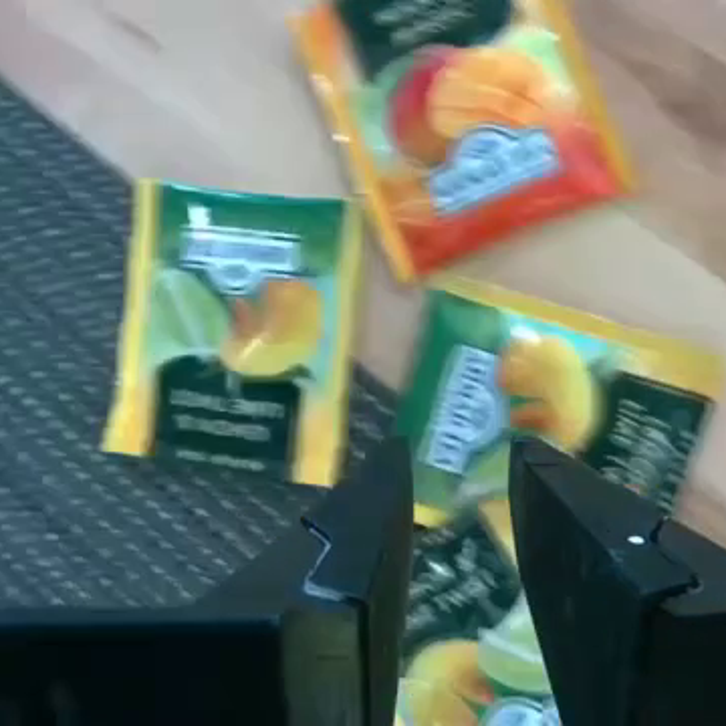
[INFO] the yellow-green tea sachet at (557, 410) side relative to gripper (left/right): Right.
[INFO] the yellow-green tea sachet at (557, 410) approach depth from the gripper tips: 2.2 inches.
